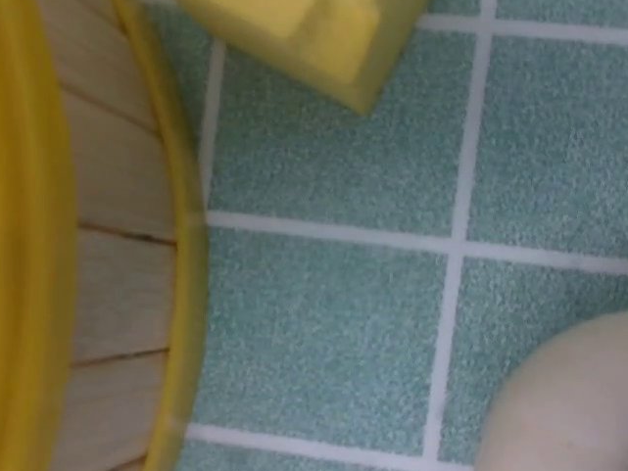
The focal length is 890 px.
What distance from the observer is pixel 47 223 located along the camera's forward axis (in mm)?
106

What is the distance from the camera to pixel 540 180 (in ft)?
0.501

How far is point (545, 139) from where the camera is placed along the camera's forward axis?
0.153 meters

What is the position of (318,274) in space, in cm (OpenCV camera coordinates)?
(0.1, 0.7, 15.9)

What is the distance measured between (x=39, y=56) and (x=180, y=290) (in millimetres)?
51

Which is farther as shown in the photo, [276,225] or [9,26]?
[276,225]

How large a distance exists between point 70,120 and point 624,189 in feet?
0.297

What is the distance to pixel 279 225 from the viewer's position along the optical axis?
0.161 metres

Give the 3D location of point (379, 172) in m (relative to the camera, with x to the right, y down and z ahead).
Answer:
(0.012, -0.011, 0.158)

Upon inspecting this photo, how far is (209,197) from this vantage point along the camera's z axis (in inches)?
6.43

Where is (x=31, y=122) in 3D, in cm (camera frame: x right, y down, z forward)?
(-3.3, -1.3, 10.6)

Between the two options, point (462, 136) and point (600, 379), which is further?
point (462, 136)

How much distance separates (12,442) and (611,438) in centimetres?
7.5

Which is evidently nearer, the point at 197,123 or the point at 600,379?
the point at 600,379

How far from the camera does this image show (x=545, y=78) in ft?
0.504

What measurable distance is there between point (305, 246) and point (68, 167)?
57 mm

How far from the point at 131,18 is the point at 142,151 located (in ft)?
0.089

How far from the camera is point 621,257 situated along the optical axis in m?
0.149

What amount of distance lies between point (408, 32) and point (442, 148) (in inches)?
0.81

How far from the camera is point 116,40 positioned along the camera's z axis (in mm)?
145

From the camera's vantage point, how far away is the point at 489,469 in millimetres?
126
